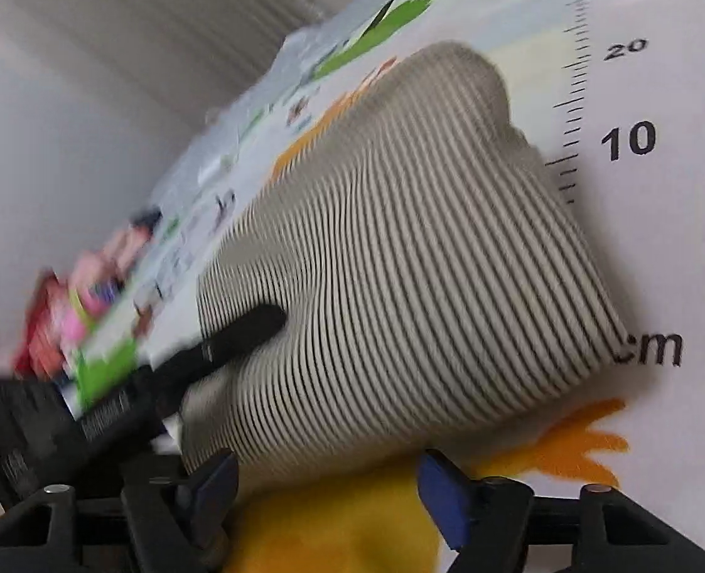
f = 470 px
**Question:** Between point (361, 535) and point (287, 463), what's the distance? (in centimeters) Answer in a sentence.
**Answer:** Measured in 3D, the distance from point (361, 535) to point (287, 463) is 4.1 cm.

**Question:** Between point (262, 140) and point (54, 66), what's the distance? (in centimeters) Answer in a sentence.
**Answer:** Measured in 3D, the distance from point (262, 140) to point (54, 66) is 163.3 cm.

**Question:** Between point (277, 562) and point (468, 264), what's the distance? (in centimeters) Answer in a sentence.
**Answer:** Measured in 3D, the distance from point (277, 562) to point (468, 264) is 15.4 cm.

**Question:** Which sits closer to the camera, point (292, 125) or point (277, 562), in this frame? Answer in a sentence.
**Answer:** Of point (292, 125) and point (277, 562), nearest the camera position is point (277, 562).

